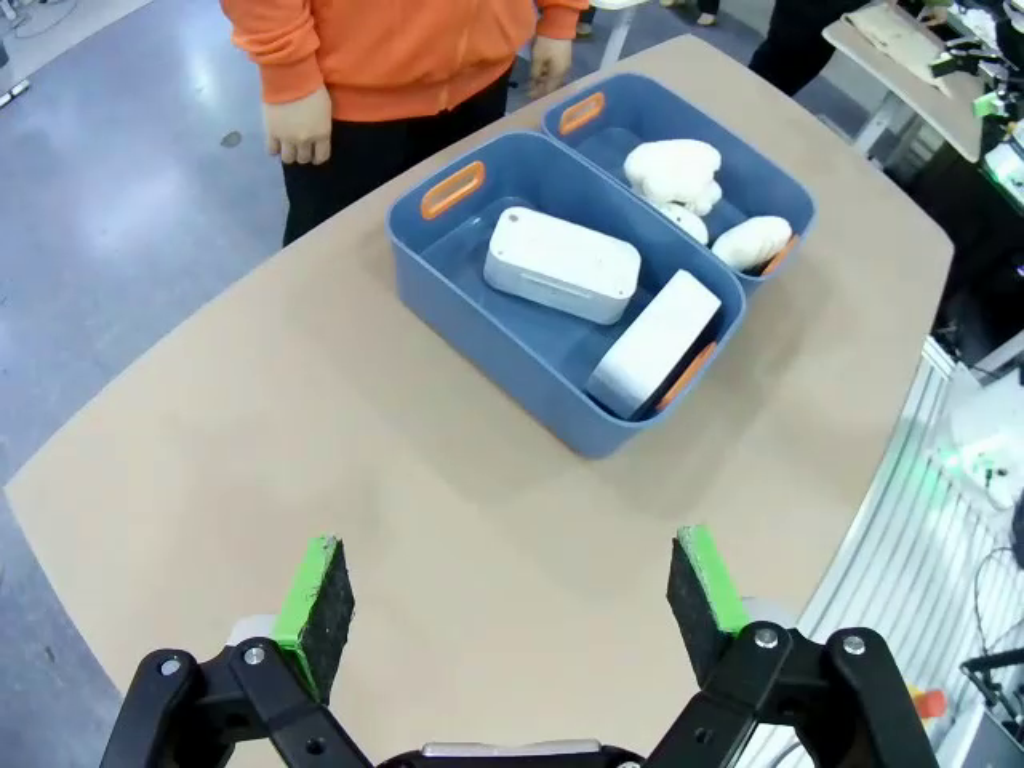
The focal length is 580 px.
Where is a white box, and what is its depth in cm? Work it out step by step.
Pixel: (546, 260)
Edge pixels: (490, 241), (635, 290)
Span in pixels = √((635 - 490)² + (290 - 241)²) = 153 px
Actual span ≈ 13.7 cm
Distance from the camera = focal length × actual span / span in pixels = 580 × 13.7 / 153 = 51.9 cm
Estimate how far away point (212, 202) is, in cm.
164.4
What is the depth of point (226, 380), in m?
0.471
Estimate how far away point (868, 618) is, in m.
0.619
